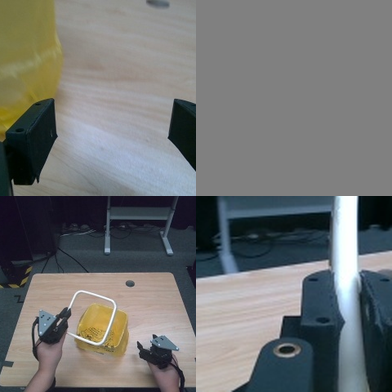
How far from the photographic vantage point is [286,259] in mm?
1920

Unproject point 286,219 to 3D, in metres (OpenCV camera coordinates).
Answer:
(-0.048, -0.509, 2.242)

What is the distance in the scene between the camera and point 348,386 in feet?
0.265

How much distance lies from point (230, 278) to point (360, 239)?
1.836m

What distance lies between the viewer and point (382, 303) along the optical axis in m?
0.079

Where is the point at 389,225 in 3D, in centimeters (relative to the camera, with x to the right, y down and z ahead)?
(71.5, -51.0, 240.1)

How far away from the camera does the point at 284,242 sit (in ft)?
6.986

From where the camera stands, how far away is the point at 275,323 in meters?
0.426

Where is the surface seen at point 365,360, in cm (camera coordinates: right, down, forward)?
(1.9, 1.7, 8.6)

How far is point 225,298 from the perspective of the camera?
0.470 m

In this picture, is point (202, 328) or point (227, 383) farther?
point (202, 328)

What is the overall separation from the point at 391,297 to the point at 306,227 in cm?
225.6

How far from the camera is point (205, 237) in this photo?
197.3 cm

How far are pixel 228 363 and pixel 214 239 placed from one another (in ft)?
5.614

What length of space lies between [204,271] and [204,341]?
57.36 inches

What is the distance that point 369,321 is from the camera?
8.2 centimetres

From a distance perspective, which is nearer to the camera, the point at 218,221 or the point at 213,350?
the point at 213,350

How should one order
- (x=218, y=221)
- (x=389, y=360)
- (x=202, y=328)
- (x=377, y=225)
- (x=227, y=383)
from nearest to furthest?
(x=389, y=360) < (x=227, y=383) < (x=202, y=328) < (x=218, y=221) < (x=377, y=225)

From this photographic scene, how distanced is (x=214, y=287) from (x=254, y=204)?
1449 mm

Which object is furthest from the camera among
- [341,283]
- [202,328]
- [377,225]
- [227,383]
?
[377,225]

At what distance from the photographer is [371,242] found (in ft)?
7.231

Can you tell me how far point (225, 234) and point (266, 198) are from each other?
0.313 metres
